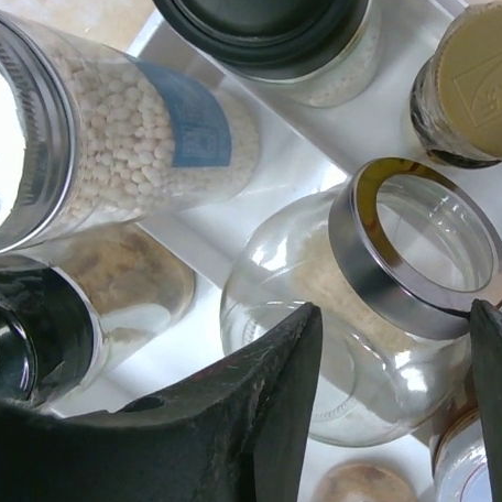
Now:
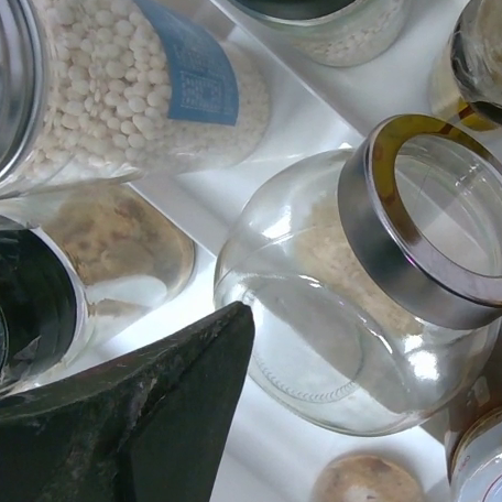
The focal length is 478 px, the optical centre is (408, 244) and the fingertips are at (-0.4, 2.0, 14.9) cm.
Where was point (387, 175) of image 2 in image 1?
[370, 211]
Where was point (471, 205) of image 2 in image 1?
[444, 231]
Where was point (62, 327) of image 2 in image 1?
[81, 353]
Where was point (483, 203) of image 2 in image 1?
[455, 229]
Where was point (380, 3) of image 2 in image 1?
[355, 55]
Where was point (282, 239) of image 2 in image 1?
[281, 272]
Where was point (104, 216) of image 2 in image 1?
[110, 250]
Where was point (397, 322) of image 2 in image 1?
[388, 340]
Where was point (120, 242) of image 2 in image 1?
[126, 274]
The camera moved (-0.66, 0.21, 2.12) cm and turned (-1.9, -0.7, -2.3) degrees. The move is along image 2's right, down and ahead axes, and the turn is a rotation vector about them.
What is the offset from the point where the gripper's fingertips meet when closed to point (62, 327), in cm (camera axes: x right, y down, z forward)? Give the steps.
Same point in image 1: (81, 353)
Lens distortion: small
Without the rotation = (81, 353) rotated by (1.9, 0.7, 2.3) degrees = (88, 323)
Shift in x = 88 - 62 = 26 px
Pixels from centre = 88 - 408 = -320 px
Depth = (focal length * move right - pixels from centre * move ahead) / shift = (478 * (-0.66) - (-320) * 2.12) / 26 = (-315.48 - (-678.4)) / 26 = 362.92 / 26 = 14.0 cm
Right of the camera ≈ -10.3 cm
Down from the camera ≈ 2.5 cm
From the fingertips = (right, down, depth) - fingertips = (-10.3, 2.5, 14.0) - (-0.4, 2.0, 14.9) = (-9.9, 0.5, -0.9) cm
Would closing now pinch that exact spot? no
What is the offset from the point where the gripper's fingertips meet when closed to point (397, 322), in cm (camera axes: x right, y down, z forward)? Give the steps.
Same point in image 1: (388, 340)
Lens distortion: too large to triangulate
Estimated depth ≈ 13.8 cm
Right of the camera = (x - centre x) * depth / focal length = (397 - 408) * 13.8 / 478 = -0.3 cm
Down from the camera = (y - centre y) * depth / focal length = (322 - 244) * 13.8 / 478 = 2.3 cm
From the fingertips = (right, down, depth) - fingertips = (-0.3, 2.3, 13.8) - (-0.4, 2.0, 14.9) = (0.1, 0.3, -1.1) cm
Would closing now pinch that exact spot? yes
